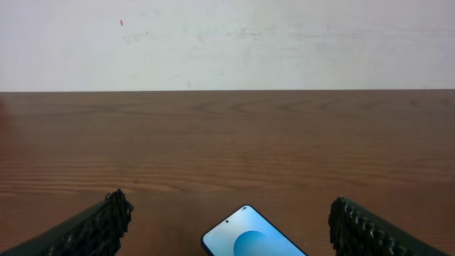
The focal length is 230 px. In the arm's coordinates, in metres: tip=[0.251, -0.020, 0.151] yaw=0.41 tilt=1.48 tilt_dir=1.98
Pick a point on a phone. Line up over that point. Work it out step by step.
Phone: at (245, 235)
Where the gripper would land: below the picture
Offset right in the picture: about 0.022 m
Offset up in the picture: about 0.090 m
Picture right, in the arm's axes = (cos(yaw), sin(yaw)) = (cos(0.41), sin(0.41)) = (0.917, 0.399)
Picture up, in the arm's axes = (-sin(yaw), cos(yaw)) = (-0.399, 0.917)
Move = offset right * picture right + offset up * picture up = 0.022 * (0.917, 0.399) + 0.090 * (-0.399, 0.917) = (-0.016, 0.091) m
Target = tip + move = (0.251, -0.020) + (-0.016, 0.091) = (0.235, 0.071) m
Distance to move = sqrt((-0.016)^2 + 0.091^2) = 0.092 m
Already lined up (within 0.02 m)? 0.092 >= 0.02, so no
